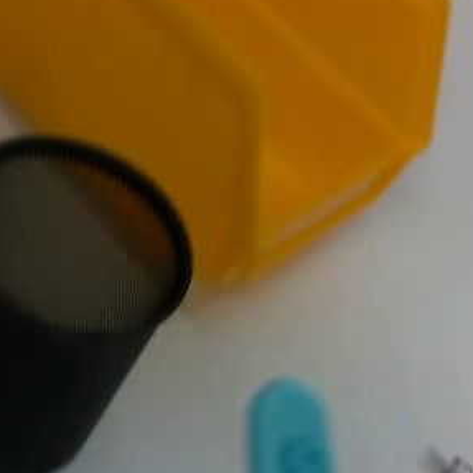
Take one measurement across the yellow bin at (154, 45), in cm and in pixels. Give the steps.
Real span ≈ 19.7 cm
Opposite edges: (20, 110), (434, 110)
Span in the image = 434 - 20 = 414 px
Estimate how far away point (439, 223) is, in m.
0.56
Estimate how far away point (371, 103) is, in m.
0.49
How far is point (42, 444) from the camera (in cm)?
36.4
